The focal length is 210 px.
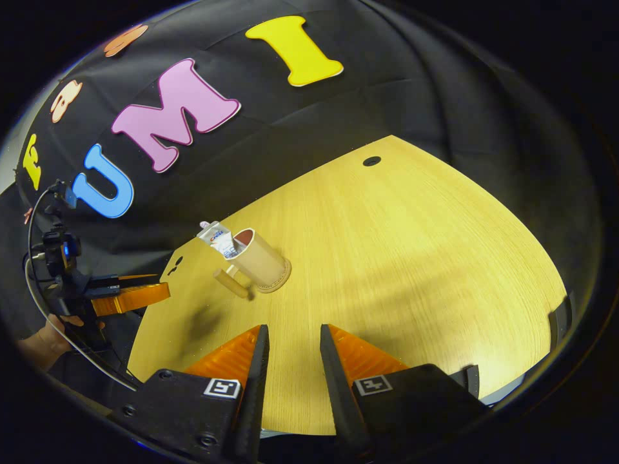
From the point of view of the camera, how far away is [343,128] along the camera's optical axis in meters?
0.569

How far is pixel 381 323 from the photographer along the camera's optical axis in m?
0.224

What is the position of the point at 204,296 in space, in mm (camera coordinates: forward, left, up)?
(471, 271, -192)

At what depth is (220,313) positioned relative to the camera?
0.391m

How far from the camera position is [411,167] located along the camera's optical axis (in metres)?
0.416

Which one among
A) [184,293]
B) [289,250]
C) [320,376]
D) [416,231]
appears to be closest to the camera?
[320,376]

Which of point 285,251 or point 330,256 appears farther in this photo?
point 285,251

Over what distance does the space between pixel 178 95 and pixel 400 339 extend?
0.758 meters

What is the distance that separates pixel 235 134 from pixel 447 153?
66.6 cm

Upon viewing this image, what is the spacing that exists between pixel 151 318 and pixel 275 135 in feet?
2.847

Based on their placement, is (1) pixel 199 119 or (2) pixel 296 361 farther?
(1) pixel 199 119

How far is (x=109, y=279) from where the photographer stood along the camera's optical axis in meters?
0.230

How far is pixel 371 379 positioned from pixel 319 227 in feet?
1.243

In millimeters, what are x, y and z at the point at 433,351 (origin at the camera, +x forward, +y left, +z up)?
(160, -142, -143)

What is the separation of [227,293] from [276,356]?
232mm

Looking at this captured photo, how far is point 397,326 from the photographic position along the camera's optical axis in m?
0.209

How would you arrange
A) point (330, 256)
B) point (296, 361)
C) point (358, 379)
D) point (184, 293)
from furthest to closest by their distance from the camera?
point (184, 293) > point (330, 256) > point (296, 361) > point (358, 379)

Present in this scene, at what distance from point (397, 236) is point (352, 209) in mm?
136

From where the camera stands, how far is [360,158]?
565 mm

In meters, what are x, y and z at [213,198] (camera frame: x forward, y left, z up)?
(0.668, 0.337, 0.139)

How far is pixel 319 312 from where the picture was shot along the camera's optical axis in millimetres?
284

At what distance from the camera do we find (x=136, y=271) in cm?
78.2

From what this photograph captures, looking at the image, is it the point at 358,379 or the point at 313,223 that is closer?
the point at 358,379
